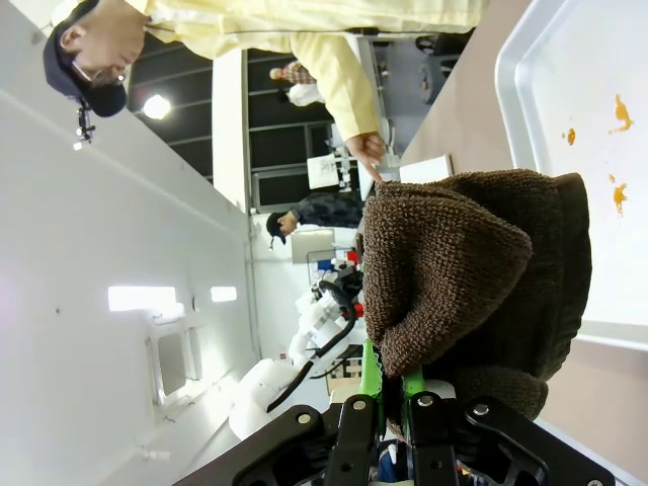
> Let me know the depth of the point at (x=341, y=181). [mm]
5086 mm
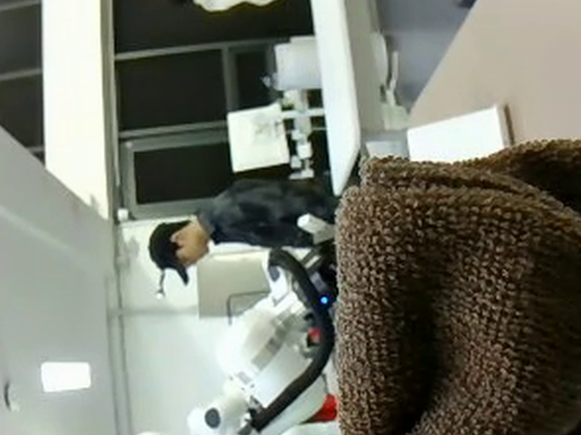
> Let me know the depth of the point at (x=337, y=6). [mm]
2032 mm
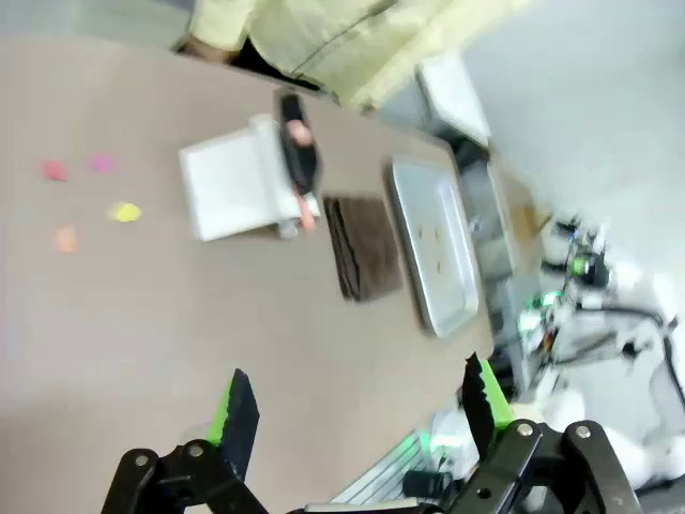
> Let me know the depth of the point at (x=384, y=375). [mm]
610 mm
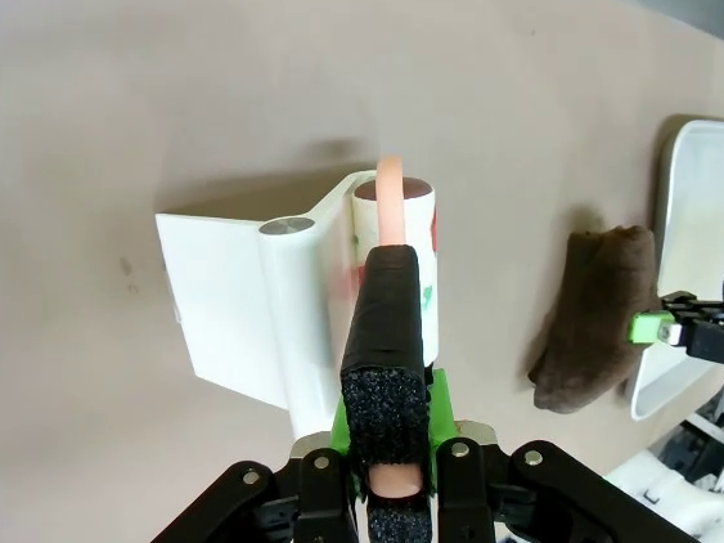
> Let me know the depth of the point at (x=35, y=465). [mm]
244 mm
